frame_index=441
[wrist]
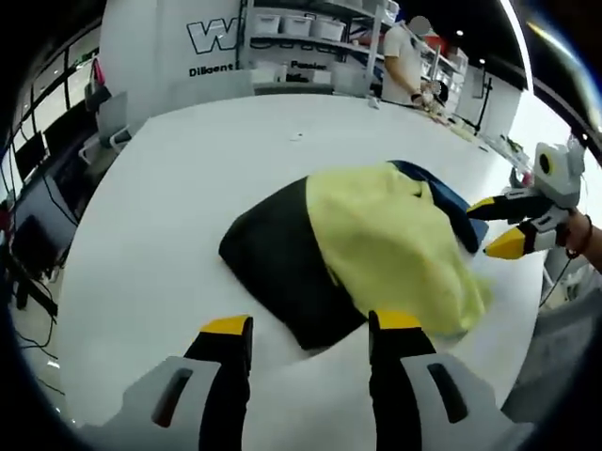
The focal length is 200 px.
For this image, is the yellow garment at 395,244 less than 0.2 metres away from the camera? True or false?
true
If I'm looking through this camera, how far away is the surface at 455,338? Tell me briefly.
Maybe 0.132 metres.
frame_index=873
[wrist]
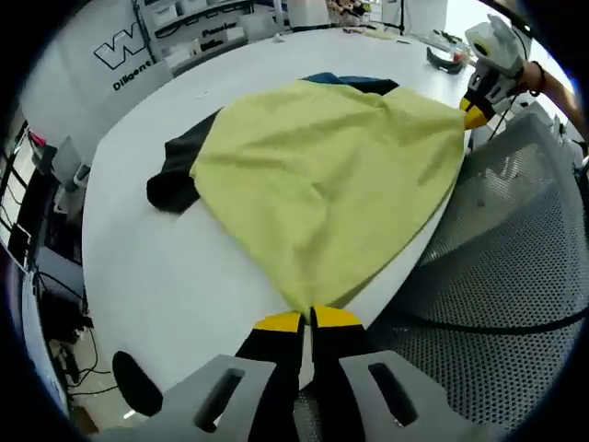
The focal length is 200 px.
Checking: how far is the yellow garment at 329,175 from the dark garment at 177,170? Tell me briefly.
roughly 0.202 metres
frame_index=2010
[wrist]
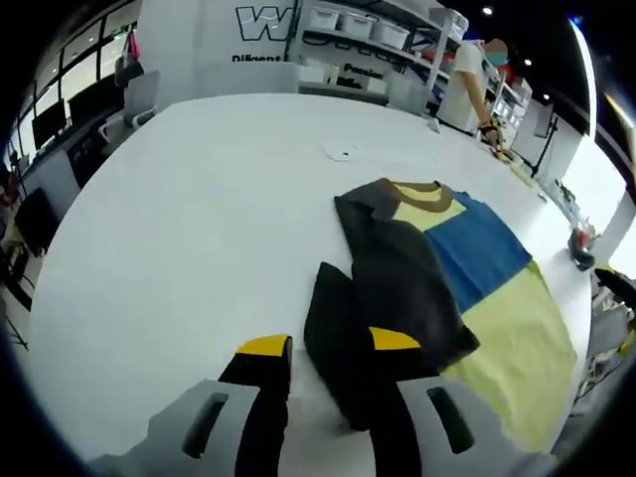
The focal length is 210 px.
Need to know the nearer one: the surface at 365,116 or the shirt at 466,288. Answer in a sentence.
I'd say the shirt at 466,288.
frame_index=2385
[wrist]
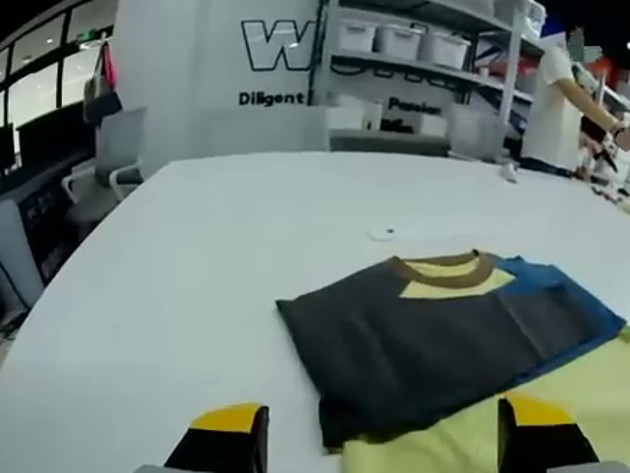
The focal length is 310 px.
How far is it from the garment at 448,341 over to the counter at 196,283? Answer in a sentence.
That's roughly 0.247 metres.
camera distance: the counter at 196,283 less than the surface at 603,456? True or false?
false
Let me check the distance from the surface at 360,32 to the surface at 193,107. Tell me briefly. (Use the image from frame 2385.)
~1.322 metres
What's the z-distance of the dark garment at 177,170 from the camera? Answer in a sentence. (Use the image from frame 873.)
It's about 0.224 metres away.
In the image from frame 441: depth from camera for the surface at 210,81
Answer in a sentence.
The surface at 210,81 sits about 0.696 metres away.
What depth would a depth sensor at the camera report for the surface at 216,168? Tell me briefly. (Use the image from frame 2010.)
0.240 metres, roughly.
